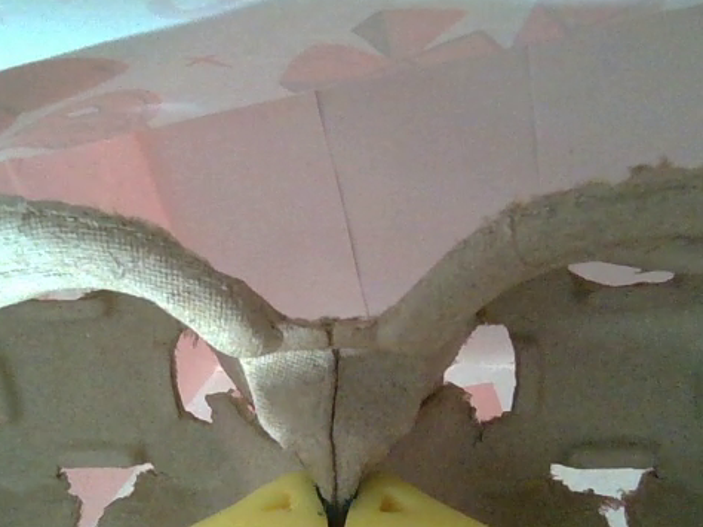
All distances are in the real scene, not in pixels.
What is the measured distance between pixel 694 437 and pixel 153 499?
106 mm

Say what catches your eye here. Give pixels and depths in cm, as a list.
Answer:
- tray [632, 371]: 10.5 cm

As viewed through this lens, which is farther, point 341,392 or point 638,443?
point 638,443

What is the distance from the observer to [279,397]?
86 mm

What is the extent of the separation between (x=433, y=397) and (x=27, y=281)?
67mm

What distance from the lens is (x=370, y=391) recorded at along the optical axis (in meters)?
0.09

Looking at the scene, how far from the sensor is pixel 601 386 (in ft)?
0.35

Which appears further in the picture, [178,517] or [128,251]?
[178,517]

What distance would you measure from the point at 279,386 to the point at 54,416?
6.2 cm

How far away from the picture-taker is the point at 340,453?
0.282ft

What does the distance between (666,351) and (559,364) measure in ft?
0.06

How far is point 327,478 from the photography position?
86 millimetres

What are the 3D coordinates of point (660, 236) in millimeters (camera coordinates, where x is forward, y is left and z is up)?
(79, -41, 4)

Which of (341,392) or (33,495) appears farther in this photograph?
(33,495)

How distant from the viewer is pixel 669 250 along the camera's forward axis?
0.272ft

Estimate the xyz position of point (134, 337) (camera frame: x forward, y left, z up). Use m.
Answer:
(0.111, 0.042, -0.014)

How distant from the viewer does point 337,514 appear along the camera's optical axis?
0.08 metres

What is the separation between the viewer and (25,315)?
10.9cm
